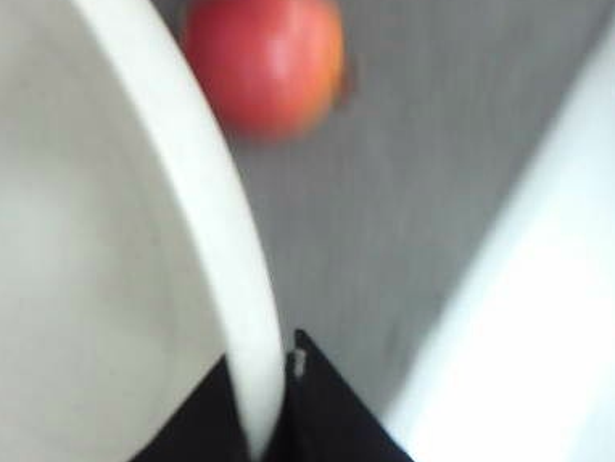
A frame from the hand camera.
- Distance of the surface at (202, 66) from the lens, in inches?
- 13.0 inches
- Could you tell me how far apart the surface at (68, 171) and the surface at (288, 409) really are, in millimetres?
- 76 millimetres
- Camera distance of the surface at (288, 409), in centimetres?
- 10.4 centimetres
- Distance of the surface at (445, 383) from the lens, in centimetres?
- 40.8 centimetres
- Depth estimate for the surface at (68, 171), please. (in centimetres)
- 15.0 centimetres
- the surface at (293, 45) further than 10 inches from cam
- yep
